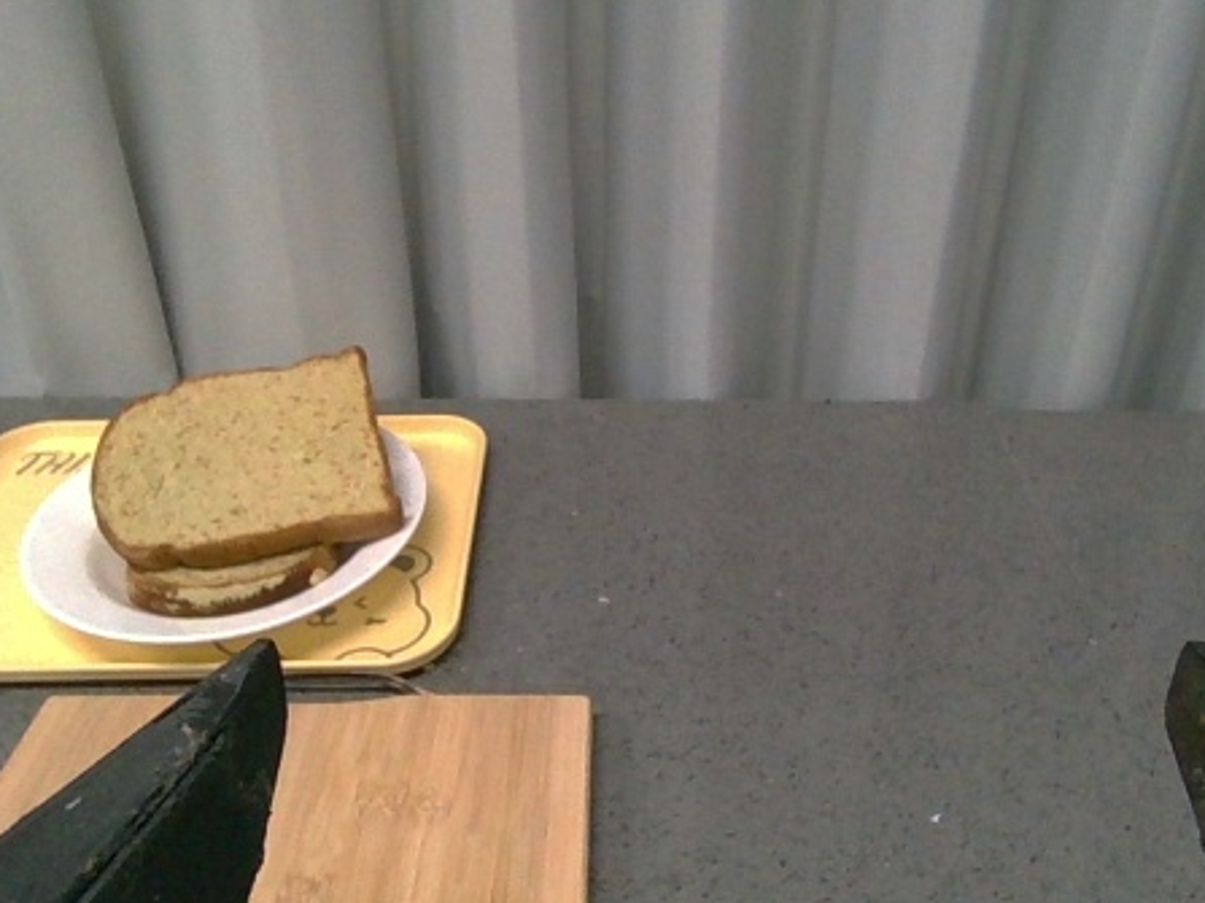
Operator: How wide does the bread at (233, 467) measure?
Robot: 13.5 cm
Operator: How far does the camera sit from the bread at (233, 467)?
Robot: 51.4 cm
Operator: Depth estimate for the plate, please.
Robot: 51.9 cm
